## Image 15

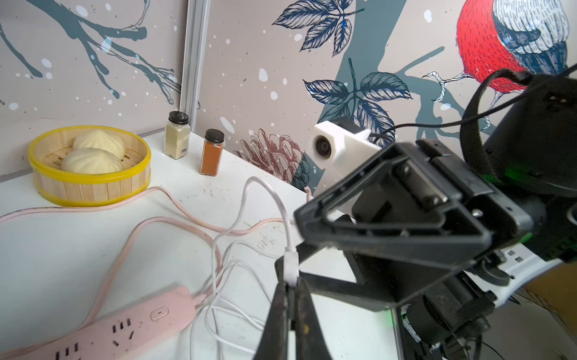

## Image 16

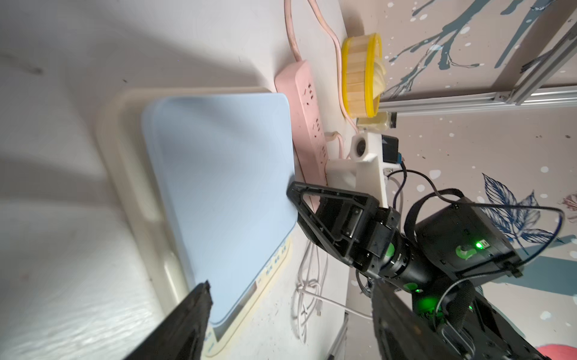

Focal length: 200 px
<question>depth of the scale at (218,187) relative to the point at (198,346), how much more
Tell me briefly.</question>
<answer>Close to 0.030 m.</answer>
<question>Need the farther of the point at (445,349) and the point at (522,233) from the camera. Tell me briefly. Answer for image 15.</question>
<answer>That would be the point at (445,349).</answer>
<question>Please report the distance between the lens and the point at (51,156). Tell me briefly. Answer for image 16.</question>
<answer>I'd estimate 0.082 m.</answer>
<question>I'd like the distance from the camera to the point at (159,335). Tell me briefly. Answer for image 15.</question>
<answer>Looks like 0.234 m.</answer>
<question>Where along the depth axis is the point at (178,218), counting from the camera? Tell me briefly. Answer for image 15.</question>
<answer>Close to 0.395 m.</answer>
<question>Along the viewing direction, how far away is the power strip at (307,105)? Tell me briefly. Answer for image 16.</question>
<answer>0.227 m from the camera.</answer>
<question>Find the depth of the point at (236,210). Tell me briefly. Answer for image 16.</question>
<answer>The point at (236,210) sits about 0.128 m away.</answer>
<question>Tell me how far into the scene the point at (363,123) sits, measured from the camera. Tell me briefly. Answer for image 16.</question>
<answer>Roughly 0.602 m from the viewpoint.</answer>
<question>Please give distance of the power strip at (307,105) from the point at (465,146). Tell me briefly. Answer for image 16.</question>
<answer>That's roughly 0.708 m.</answer>
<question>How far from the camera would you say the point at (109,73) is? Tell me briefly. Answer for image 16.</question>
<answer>Looks like 0.095 m.</answer>
